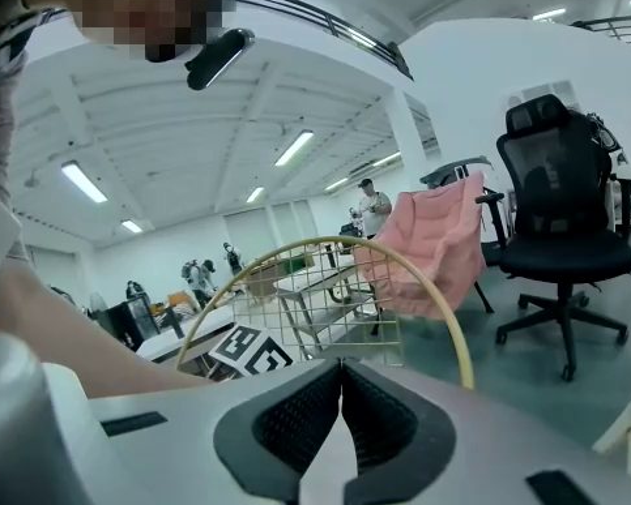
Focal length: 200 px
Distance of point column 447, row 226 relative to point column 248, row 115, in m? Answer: 2.60 m
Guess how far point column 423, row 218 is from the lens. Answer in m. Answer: 1.20 m
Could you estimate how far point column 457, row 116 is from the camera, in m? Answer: 2.17 m
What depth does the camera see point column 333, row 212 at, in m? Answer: 5.76 m
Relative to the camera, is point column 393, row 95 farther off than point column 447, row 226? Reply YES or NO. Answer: YES
